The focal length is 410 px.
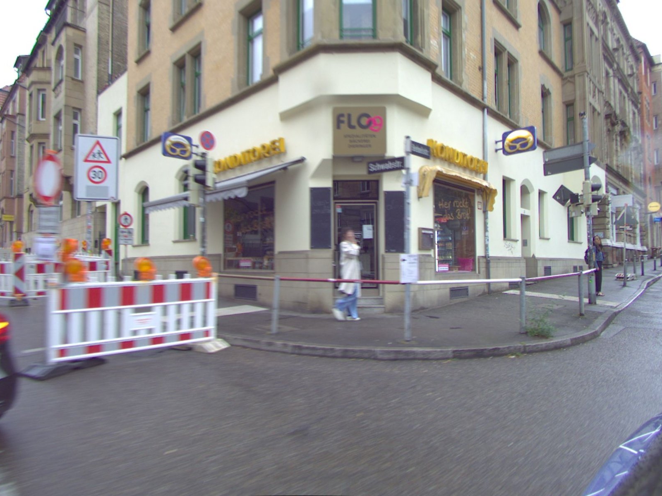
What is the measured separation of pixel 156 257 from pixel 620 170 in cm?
2630

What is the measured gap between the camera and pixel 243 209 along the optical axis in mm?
11831

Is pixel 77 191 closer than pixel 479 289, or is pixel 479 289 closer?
pixel 479 289

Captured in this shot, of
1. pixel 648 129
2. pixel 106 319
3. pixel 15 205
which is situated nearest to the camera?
pixel 106 319

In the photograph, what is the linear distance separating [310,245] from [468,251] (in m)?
5.04

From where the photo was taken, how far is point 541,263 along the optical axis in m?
15.1

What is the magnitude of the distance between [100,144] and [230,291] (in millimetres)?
6415

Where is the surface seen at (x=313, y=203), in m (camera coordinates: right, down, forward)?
(-0.40, -0.92, 8.88)

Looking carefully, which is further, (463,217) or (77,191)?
(77,191)

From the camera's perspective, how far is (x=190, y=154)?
39.5 feet

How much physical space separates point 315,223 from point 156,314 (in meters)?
3.83

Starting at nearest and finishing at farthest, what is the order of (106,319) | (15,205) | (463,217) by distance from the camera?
(106,319) → (463,217) → (15,205)

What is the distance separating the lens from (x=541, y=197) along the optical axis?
53.6 feet

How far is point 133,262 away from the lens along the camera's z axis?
15392 millimetres

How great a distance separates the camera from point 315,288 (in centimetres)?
877

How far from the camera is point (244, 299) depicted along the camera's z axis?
33.9 feet

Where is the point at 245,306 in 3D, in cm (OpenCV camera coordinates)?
(-202, 132, 955)

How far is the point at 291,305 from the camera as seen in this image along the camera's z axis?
359 inches

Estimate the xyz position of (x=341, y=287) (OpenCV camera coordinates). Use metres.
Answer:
(0.20, 0.72, 7.71)

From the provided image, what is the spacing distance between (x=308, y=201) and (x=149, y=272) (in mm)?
8205

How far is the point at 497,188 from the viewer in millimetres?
12495

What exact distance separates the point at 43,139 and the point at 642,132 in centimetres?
4445

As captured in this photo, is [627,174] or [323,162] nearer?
[323,162]
